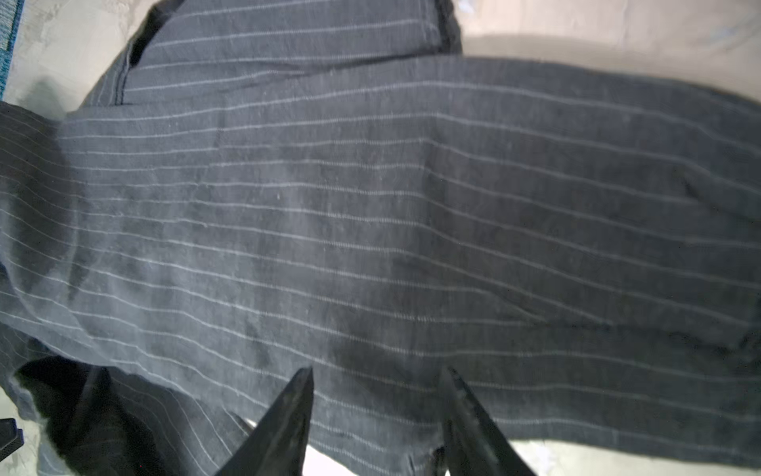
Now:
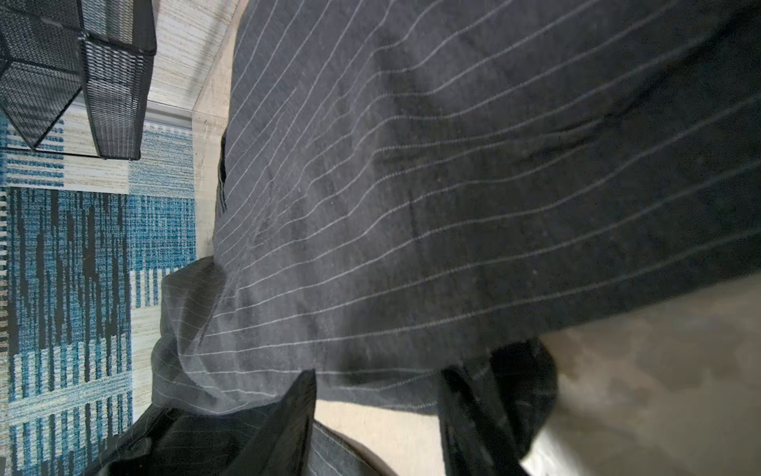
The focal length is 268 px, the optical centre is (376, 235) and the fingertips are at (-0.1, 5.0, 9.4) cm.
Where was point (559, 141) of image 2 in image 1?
[520, 315]
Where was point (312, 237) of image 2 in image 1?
[284, 263]
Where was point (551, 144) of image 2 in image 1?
[515, 314]
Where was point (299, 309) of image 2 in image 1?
[249, 332]
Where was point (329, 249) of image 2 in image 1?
[305, 291]
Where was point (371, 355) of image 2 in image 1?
[331, 417]
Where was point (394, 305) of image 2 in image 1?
[370, 390]
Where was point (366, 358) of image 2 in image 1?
[324, 417]
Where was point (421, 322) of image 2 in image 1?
[390, 414]
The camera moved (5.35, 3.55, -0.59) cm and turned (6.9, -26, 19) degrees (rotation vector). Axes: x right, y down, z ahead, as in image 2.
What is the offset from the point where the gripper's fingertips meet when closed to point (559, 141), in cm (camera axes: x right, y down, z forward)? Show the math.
Same point in image 1: (520, 315)
Lens distortion: small
Corrected for the turn = (520, 315) rotated by (-6.9, 26, -19) degrees = (806, 295)
Shift in x = 806 - 559 = 247 px
Pixels from centre = 806 - 376 = 430 px
Depth = (focal length × move right - pixels from centre × move ahead) / shift = (268 × 5.35 - 430 × (-0.59)) / 247 = (1433.8 - (-253.7)) / 247 = 1687.5 / 247 = 6.8 cm
Right of the camera ≈ 4.7 cm
Down from the camera ≈ -2.2 cm
Offset = (right, down, depth) - fingertips = (4.7, -2.2, 6.8) - (-0.1, 5.0, 9.4) = (4.8, -7.2, -2.6) cm
Would closing now pinch that exact spot? no
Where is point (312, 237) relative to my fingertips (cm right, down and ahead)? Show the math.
Same point in image 1: (284, 263)
Lens distortion: small
Corrected for the turn = (284, 263) rotated by (-6.9, 26, -19) degrees = (426, 303)
Shift in x = 426 - 312 = 114 px
Pixels from centre = 426 - 376 = 50 px
Depth = (focal length × move right - pixels from centre × move ahead) / shift = (268 × 5.35 - 50 × (-0.59)) / 114 = (1433.8 - (-29.5)) / 114 = 1463.3 / 114 = 12.8 cm
Right of the camera = (x - centre x) × depth / focal length = (312 - 376) × 12.8 / 268 = -3.1 cm
Down from the camera = (y - centre y) × depth / focal length = (237 - 235) × 12.8 / 268 = 0.1 cm
Offset = (right, down, depth) - fingertips = (-3.1, 0.1, 12.8) - (-0.1, 5.0, 9.4) = (-3.0, -4.9, 3.4) cm
Would closing now pinch that exact spot? no
